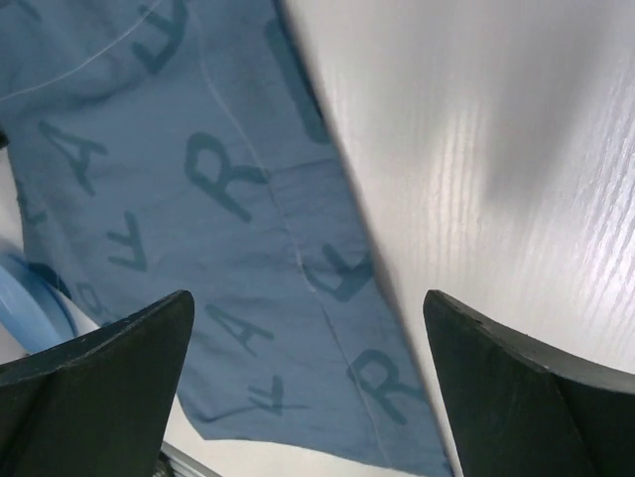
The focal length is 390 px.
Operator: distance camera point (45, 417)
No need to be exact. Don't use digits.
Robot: sixty-seven millimetres
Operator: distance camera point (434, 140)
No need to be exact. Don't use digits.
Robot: one hundred sixty-seven millimetres
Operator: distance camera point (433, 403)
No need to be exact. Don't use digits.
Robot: two hundred forty-five millimetres
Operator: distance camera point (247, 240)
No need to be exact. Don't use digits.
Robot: two hundred fifty-six millimetres
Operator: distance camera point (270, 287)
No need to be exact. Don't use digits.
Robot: two hundred sixty-six millimetres
